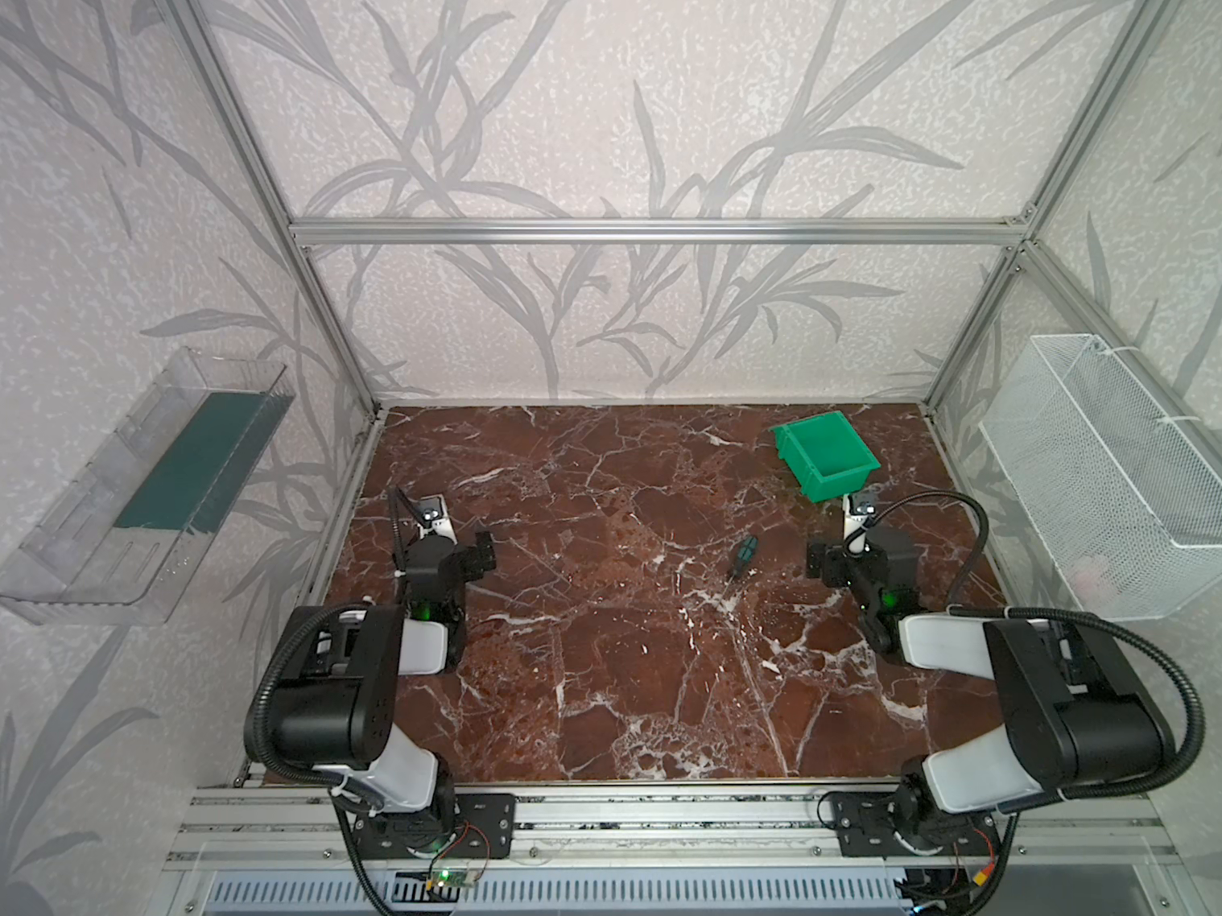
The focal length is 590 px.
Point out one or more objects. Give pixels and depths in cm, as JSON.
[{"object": "green black screwdriver", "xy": [749, 549], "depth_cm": 99.7}, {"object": "green plastic bin", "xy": [824, 455], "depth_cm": 105.2}]
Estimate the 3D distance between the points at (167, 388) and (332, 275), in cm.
38.1
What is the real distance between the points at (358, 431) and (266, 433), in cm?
52.3
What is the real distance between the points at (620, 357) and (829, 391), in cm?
46.0
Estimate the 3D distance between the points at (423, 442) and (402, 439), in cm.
4.5
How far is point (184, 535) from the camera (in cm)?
60.0
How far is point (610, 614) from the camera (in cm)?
94.3
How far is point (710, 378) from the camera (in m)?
1.241
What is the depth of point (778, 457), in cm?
114.1
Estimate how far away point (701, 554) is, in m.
1.011
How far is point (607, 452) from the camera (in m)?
1.155
